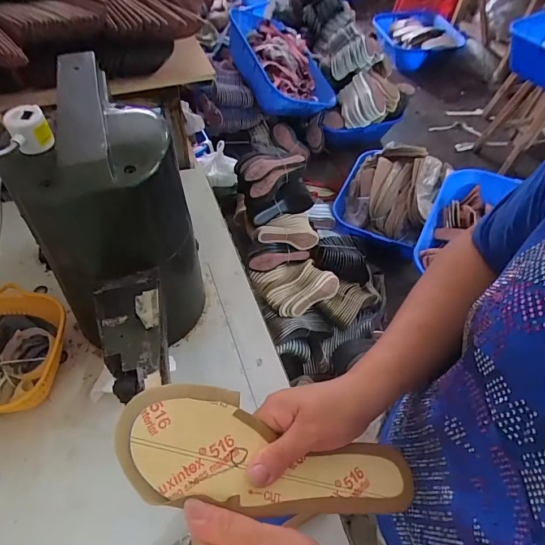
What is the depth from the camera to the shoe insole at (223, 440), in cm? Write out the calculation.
Opposite edges: (114, 438), (412, 477)
Physical size parallel to the image plane ~ 22.9 cm
Apparent size = sqrt((412 - 114)**2 + (477 - 438)**2) = 301 px
Focal length ~ 380 px
Distance = focal length * physical size / apparent size = 380 * 22.9 / 301 = 28.9 cm
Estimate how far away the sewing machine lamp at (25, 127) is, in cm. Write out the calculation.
Opposite edges: (16, 107), (43, 153)
Physical size parallel to the image plane ~ 5.7 cm
Apparent size = sqrt((43 - 16)**2 + (153 - 107)**2) = 53 px
Distance = focal length * physical size / apparent size = 380 * 5.7 / 53 = 40.9 cm
